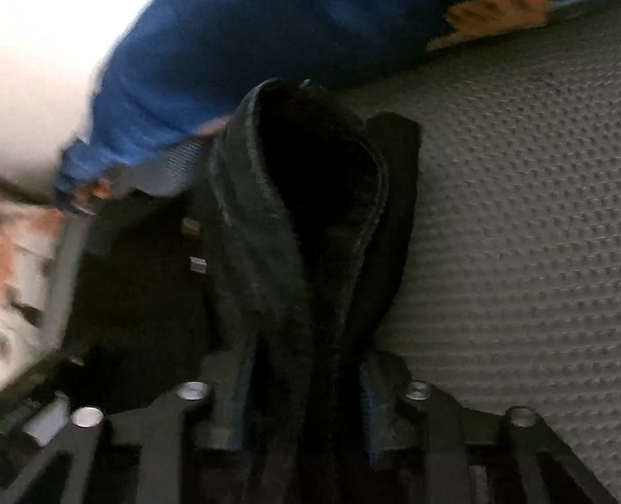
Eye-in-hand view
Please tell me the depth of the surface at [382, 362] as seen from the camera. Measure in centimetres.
Approx. 9.5 cm
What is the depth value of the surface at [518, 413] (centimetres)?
Approx. 6.9 cm
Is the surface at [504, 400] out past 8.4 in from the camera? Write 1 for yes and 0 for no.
0
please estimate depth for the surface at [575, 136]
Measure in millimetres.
Approx. 106 mm
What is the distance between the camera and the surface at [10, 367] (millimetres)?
Approx. 448 mm
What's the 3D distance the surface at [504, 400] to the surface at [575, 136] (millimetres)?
Approx. 102 mm
